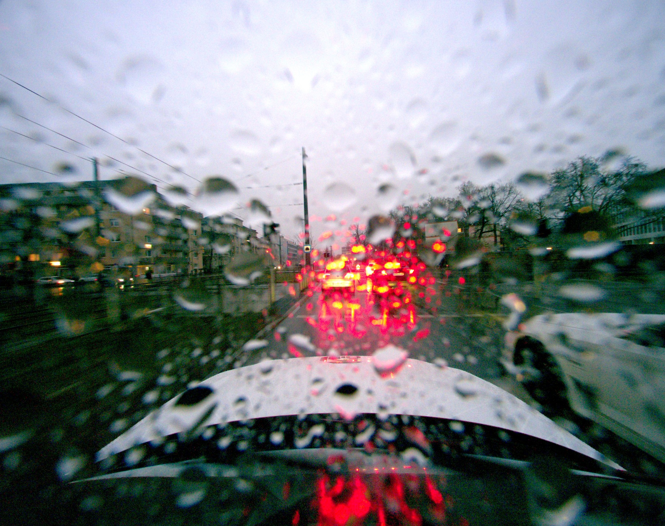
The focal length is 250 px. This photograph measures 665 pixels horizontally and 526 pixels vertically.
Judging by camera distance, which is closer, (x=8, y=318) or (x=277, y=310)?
(x=277, y=310)

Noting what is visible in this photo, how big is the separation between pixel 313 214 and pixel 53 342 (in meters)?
14.3

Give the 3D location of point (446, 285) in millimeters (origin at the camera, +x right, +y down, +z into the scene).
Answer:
(21918, 4696, 49742)

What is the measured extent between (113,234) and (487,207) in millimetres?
59781

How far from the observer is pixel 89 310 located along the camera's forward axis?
9.34 meters

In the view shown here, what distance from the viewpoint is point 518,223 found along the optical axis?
57520 mm

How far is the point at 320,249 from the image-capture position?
18.2m

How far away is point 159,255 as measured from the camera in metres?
51.2

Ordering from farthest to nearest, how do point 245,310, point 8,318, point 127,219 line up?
point 127,219 → point 8,318 → point 245,310

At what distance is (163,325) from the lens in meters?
6.16

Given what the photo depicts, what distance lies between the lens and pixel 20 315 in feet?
29.6

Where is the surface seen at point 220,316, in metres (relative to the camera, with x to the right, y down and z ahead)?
(-3.23, 1.50, 6.87)

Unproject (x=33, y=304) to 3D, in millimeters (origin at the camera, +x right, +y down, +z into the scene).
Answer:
(-14952, 2089, 12271)

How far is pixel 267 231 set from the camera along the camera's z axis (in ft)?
30.9

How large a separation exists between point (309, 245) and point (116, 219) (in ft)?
153

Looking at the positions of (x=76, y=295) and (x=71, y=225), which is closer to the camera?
(x=76, y=295)

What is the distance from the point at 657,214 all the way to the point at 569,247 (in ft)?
112

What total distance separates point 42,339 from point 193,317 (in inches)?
109

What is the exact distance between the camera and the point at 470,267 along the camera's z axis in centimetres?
3192

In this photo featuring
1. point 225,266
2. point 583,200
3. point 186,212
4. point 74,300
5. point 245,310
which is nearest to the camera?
point 245,310

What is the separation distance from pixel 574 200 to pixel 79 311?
7075 centimetres

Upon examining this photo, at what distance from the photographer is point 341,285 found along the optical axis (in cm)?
1206

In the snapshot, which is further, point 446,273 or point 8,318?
point 446,273
